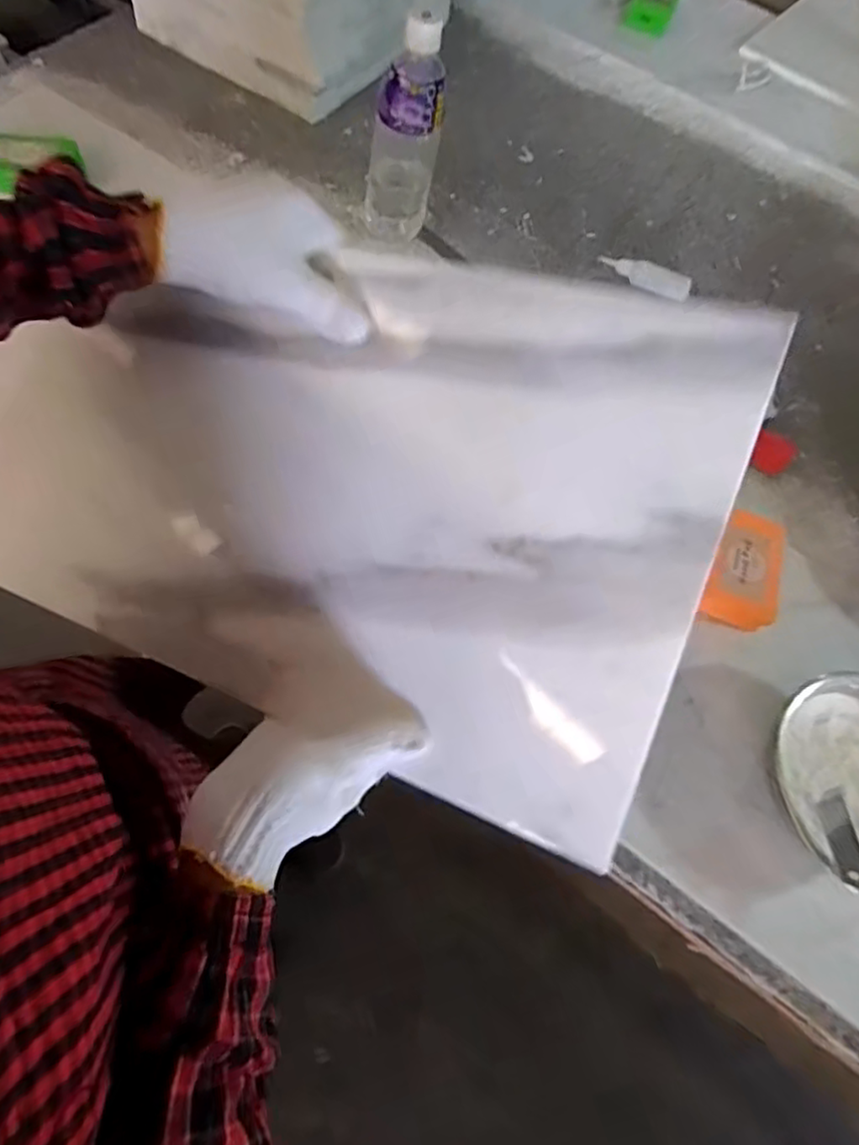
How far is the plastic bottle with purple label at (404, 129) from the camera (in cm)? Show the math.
Endpoints: (425, 13), (392, 245)
Real span ≈ 23.2 cm
Span in pixels = √((425 − 392)² + (245 − 13)²) = 234 px
Focal length ≈ 630 px
Depth = focal length × real span / span in pixels = 630 × 23.2 / 234 = 62.5 cm
